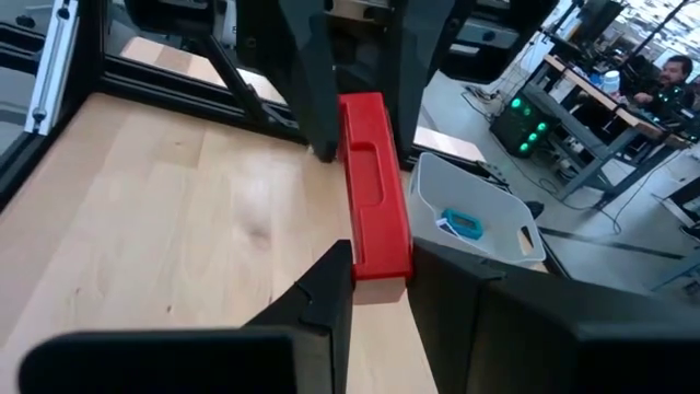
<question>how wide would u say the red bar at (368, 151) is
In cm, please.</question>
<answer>1.5cm</answer>
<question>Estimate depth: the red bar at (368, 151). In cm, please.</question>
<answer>10.8cm</answer>
